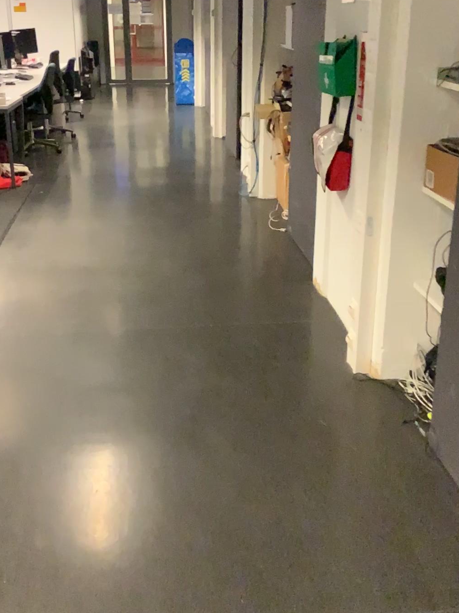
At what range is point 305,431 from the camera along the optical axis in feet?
9.10

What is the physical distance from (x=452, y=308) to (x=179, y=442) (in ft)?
3.55

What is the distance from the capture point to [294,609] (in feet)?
6.49

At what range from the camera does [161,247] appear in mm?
4813

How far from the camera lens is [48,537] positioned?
2215 mm

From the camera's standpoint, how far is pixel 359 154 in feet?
9.92

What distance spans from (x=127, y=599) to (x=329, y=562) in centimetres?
58

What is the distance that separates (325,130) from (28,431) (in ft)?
6.60

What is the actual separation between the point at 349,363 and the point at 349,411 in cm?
41

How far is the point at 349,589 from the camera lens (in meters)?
2.04

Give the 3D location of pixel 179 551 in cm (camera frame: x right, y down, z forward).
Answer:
(-15, 71, 217)

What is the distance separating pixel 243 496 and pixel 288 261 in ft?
7.91

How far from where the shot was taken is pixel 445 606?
1993mm

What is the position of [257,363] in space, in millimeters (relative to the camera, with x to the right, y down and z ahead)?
(126, 255, 3298)

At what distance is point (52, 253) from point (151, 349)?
1.58 m

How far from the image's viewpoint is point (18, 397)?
118 inches

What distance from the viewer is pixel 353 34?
11.0 ft

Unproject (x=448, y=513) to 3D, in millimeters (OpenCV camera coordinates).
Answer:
(687, 648, 2336)
